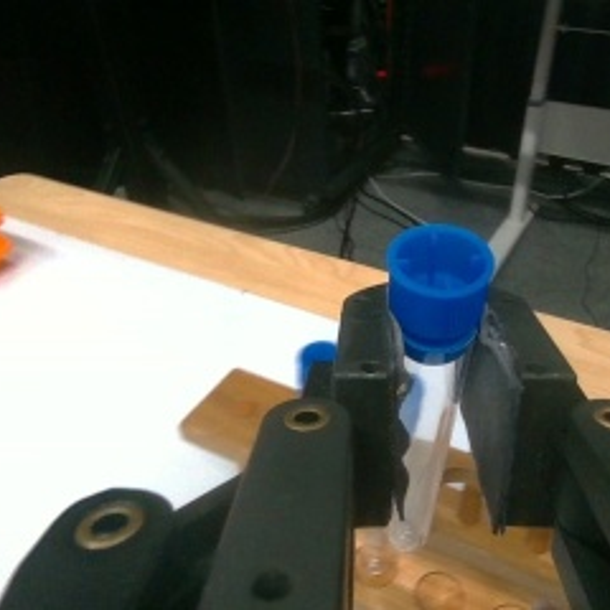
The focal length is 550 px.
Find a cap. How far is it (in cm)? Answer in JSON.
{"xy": [440, 263], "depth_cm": 9.2}
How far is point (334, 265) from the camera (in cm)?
47.7
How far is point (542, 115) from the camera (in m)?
1.51
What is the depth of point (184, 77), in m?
1.43
